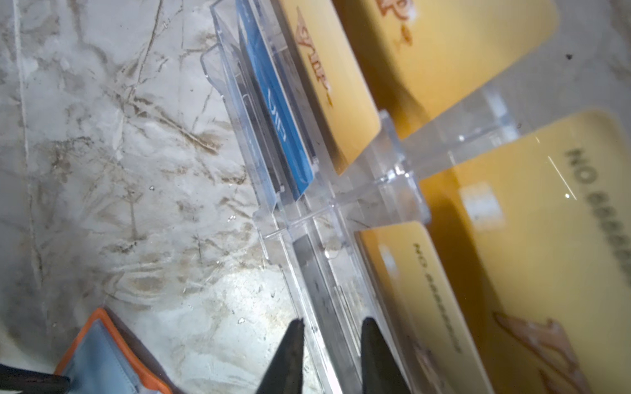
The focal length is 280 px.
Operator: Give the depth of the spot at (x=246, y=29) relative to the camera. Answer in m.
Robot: 0.122
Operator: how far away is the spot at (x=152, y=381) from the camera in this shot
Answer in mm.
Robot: 197
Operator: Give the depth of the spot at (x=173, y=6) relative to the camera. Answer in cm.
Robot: 19.4
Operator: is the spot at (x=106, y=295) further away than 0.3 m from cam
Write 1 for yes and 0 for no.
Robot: 0
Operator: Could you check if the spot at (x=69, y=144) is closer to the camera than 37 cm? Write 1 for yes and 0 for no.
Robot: 1
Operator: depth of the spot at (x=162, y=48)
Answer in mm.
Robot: 197
